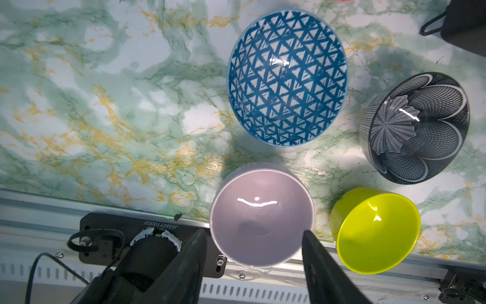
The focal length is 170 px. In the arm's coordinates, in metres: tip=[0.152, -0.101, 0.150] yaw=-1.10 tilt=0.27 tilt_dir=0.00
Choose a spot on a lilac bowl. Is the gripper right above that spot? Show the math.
Lilac bowl: at (262, 200)
Spot straight below the gripper: (240, 174)
Error right in the image ~ 0.034 m
Error up in the image ~ -0.062 m
Image right, in the arm's axes = (cos(yaw), sin(yaw)) = (cos(-1.10), sin(-1.10)) = (0.454, -0.891)
Image up, in the arm's axes = (-sin(yaw), cos(yaw)) = (0.891, 0.454)
Move = error right * image right + error up * image up = 0.034 * (0.454, -0.891) + (-0.062) * (0.891, 0.454) = (-0.040, -0.058) m
Target = tip + move = (0.152, -0.101) + (-0.040, -0.058) = (0.112, -0.159) m
Length of the move = sqrt((-0.040)**2 + (-0.058)**2) = 0.070 m
Lined up (within 0.02 m)? 0.070 >= 0.02, so no
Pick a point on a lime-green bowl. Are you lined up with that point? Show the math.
Lime-green bowl: at (375, 231)
Spot straight below the gripper: (240, 174)
Error right in the image ~ 0.208 m
Error up in the image ~ -0.115 m
Image right, in the arm's axes = (cos(yaw), sin(yaw)) = (cos(-1.10), sin(-1.10)) = (0.454, -0.891)
Image up, in the arm's axes = (-sin(yaw), cos(yaw)) = (0.891, 0.454)
Move = error right * image right + error up * image up = 0.208 * (0.454, -0.891) + (-0.115) * (0.891, 0.454) = (-0.008, -0.238) m
Target = tip + move = (0.152, -0.101) + (-0.008, -0.238) = (0.144, -0.339) m
Length of the move = sqrt((-0.008)**2 + (-0.238)**2) = 0.238 m
Lined up (within 0.02 m)? 0.238 >= 0.02, so no
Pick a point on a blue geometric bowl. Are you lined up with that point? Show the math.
Blue geometric bowl: at (288, 78)
Spot straight below the gripper: (240, 174)
Error right in the image ~ 0.063 m
Error up in the image ~ 0.095 m
Image right, in the arm's axes = (cos(yaw), sin(yaw)) = (cos(-1.10), sin(-1.10)) = (0.454, -0.891)
Image up, in the arm's axes = (-sin(yaw), cos(yaw)) = (0.891, 0.454)
Move = error right * image right + error up * image up = 0.063 * (0.454, -0.891) + 0.095 * (0.891, 0.454) = (0.113, -0.013) m
Target = tip + move = (0.152, -0.101) + (0.113, -0.013) = (0.265, -0.114) m
Length of the move = sqrt(0.113**2 + (-0.013)**2) = 0.114 m
Lined up (within 0.02 m)? 0.114 >= 0.02, so no
